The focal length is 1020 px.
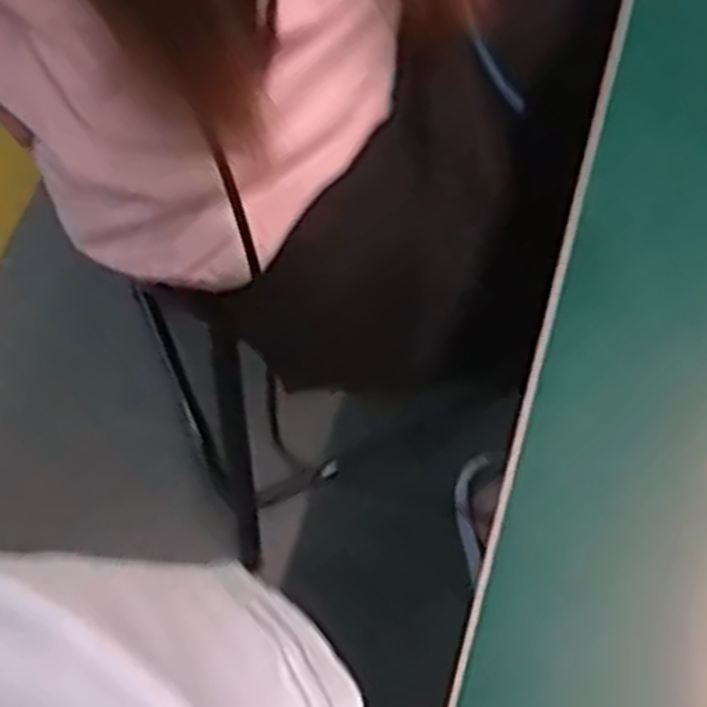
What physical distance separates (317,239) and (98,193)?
123 mm

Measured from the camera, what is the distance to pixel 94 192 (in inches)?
23.48

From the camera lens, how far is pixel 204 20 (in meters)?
0.494

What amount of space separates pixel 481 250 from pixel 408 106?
0.320ft

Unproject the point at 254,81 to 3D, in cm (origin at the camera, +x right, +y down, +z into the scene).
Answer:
(-4.9, -14.0, 53.1)

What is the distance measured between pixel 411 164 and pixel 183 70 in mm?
139

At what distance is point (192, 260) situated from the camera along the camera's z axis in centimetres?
62.0

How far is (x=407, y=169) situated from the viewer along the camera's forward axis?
589 millimetres

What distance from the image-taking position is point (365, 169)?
1.951 ft

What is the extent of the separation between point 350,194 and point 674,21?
0.222 meters

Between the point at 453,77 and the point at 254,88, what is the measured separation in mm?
112

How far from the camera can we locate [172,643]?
28.9cm

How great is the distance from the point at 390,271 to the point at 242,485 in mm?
418

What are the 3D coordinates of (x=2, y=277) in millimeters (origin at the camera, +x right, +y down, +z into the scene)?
(-379, -88, 1202)

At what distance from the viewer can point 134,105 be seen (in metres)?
0.539

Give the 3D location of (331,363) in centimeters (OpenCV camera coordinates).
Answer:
(-1.3, 0.6, 70.3)

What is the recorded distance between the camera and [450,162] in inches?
23.01

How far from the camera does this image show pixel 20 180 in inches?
46.81
